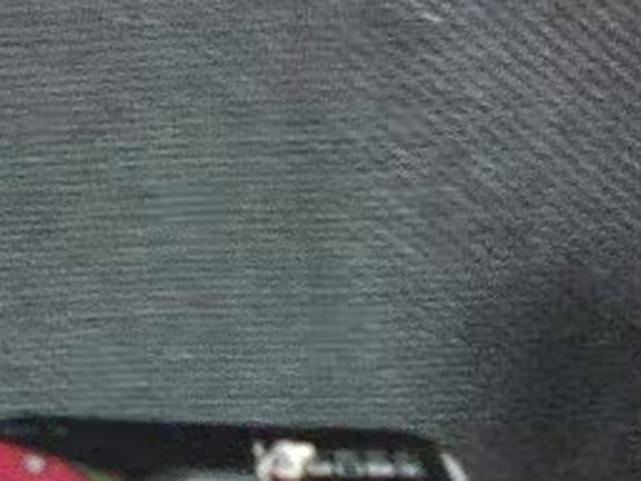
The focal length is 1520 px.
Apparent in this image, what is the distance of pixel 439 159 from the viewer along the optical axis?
20.7 cm

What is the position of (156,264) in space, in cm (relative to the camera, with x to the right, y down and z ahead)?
(-2.2, 0.3, 20.9)

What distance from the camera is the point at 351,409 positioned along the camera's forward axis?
215 millimetres

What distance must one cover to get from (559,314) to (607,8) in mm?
40

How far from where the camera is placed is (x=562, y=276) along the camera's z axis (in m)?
0.21

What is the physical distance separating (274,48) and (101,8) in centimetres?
2.3

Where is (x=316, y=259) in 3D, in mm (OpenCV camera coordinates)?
(0, 3, 209)

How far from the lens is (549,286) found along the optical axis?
0.21 meters

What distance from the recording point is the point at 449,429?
0.21 m

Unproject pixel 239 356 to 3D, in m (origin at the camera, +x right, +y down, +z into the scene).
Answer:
(-0.011, 0.016, 0.212)

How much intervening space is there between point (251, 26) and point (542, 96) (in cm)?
3.9

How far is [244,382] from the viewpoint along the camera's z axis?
0.699 feet

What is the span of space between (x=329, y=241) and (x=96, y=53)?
0.04m

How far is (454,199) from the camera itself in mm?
208

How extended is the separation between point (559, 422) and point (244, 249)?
50 mm

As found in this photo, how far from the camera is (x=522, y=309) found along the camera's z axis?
0.695 feet

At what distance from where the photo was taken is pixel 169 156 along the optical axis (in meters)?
0.20

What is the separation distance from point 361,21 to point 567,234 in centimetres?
4.0
